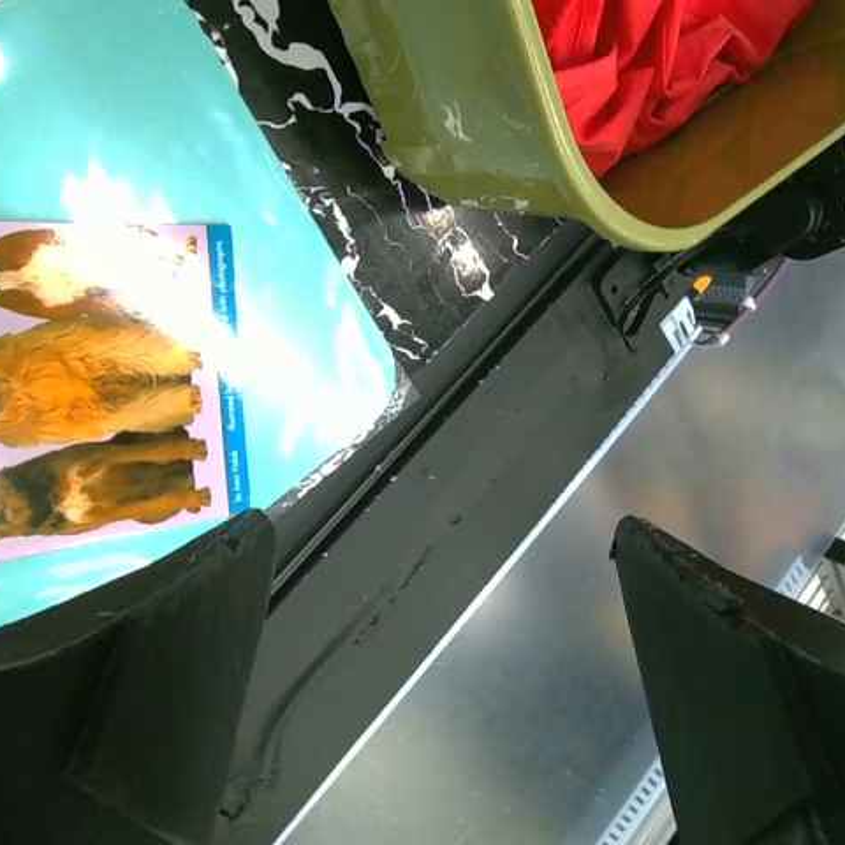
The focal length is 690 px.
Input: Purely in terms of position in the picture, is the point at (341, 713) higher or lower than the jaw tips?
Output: Lower.
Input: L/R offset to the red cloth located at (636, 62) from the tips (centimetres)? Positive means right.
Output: 9.1
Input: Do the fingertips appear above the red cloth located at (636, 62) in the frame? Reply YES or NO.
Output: NO.
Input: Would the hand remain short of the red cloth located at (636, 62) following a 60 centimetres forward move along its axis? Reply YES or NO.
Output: NO.
